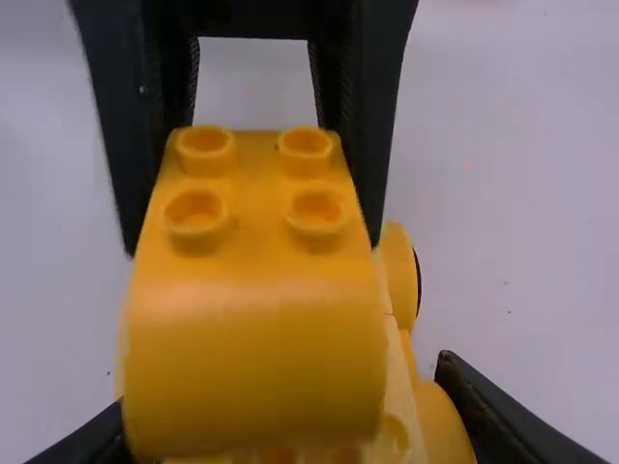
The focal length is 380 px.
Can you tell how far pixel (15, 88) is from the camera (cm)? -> 18.9cm.
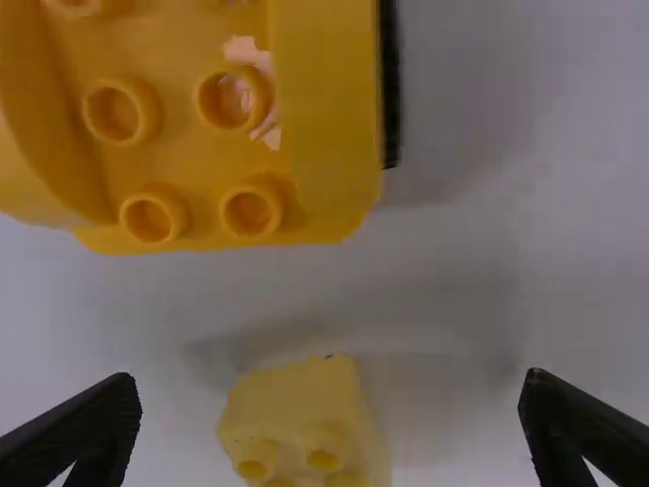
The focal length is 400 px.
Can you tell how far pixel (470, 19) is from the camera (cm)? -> 6.5cm.
